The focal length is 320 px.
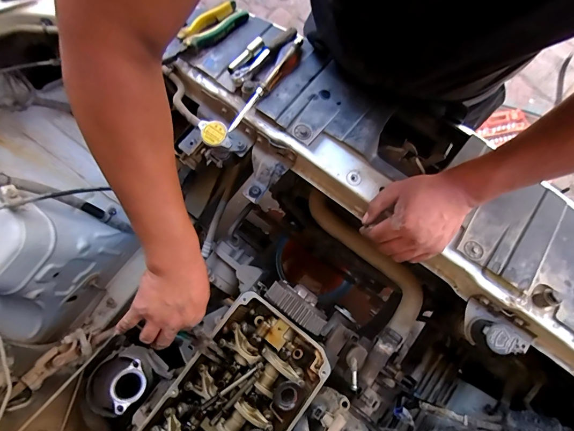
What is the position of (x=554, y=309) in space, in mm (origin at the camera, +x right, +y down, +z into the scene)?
(359, 126, 425)

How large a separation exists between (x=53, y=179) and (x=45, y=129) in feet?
0.33

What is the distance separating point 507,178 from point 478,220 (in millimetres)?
93

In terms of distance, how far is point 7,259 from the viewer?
1.794 feet

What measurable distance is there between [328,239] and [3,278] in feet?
2.04

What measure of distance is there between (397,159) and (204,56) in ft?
1.17

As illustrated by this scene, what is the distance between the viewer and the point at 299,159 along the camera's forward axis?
500 mm

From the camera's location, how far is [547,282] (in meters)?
0.43

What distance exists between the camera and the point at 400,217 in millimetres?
409

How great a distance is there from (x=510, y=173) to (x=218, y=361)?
503 millimetres

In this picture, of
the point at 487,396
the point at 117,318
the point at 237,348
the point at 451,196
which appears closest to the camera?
the point at 451,196

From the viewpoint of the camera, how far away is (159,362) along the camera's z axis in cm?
84.5

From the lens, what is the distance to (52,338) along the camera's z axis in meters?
0.77

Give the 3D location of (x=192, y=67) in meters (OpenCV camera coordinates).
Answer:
(-0.154, -0.240, 0.517)

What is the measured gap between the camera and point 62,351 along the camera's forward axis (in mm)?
654

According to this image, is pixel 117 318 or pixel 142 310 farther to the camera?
pixel 117 318

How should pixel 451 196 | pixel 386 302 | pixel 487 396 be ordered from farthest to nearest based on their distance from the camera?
1. pixel 386 302
2. pixel 487 396
3. pixel 451 196

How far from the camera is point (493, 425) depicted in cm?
53.7

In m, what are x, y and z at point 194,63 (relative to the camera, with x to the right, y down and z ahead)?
(-0.149, -0.246, 0.513)

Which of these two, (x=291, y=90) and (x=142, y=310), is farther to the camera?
(x=291, y=90)

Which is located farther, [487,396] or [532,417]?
[487,396]

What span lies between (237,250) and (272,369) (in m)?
0.35

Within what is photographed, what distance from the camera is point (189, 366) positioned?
51.8cm
